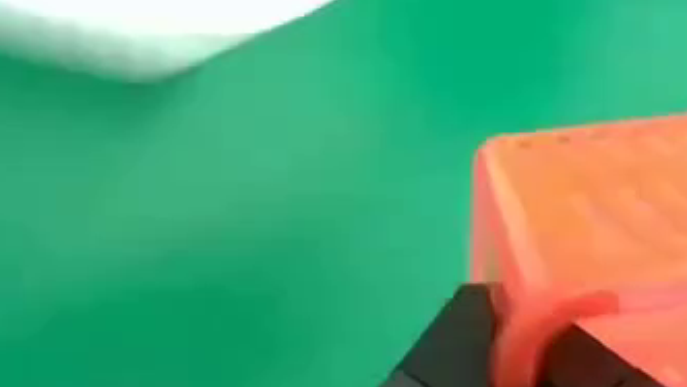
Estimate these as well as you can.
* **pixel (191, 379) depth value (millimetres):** 244
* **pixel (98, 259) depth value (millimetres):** 236
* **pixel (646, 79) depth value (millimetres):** 406
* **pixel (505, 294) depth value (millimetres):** 87
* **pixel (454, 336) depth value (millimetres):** 81
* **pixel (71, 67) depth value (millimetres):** 240
